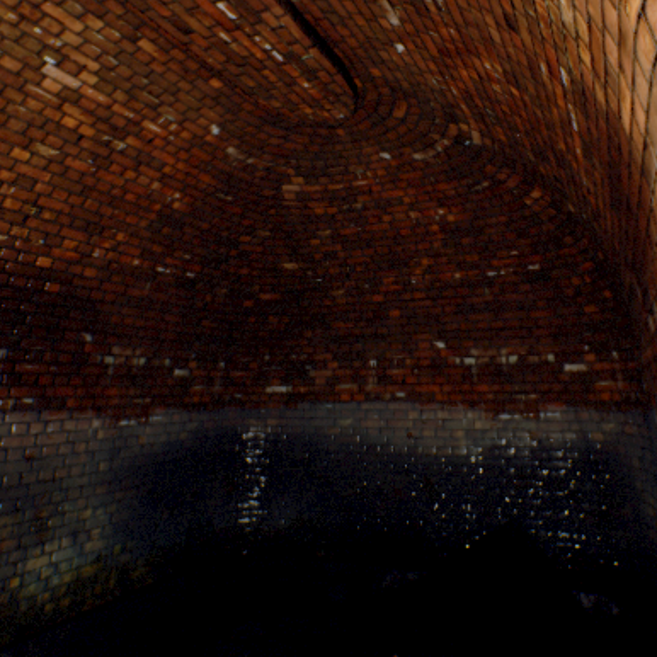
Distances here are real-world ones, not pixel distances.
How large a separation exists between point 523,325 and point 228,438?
11.8ft

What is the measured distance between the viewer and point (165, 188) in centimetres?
500

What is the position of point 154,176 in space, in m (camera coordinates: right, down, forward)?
(-1.49, -1.35, 4.82)

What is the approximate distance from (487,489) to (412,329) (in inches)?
71.0

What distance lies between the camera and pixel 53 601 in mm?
5024

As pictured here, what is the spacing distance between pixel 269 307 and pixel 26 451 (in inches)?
112

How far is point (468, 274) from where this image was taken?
5613 mm

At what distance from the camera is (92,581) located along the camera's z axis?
5334 mm

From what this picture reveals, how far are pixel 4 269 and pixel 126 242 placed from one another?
3.27 ft

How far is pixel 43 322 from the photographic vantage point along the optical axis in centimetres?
477

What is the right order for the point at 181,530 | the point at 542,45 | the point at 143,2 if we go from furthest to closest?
the point at 181,530, the point at 143,2, the point at 542,45

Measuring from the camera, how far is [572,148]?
2624 mm

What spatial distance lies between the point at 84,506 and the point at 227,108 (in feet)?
11.9

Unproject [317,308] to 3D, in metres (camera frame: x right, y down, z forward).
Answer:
(-0.10, -0.27, 6.59)

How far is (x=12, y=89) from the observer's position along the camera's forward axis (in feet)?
11.9

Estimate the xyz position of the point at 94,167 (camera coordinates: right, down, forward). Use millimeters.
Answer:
(-1820, -1299, 4428)

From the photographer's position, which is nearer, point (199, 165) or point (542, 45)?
point (542, 45)

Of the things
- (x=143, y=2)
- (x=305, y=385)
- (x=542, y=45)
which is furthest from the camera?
(x=305, y=385)

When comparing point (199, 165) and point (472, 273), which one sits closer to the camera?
point (199, 165)

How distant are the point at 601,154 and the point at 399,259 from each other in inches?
153

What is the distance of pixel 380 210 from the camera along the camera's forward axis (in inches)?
221

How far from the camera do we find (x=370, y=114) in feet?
14.8

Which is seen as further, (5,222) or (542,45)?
(5,222)
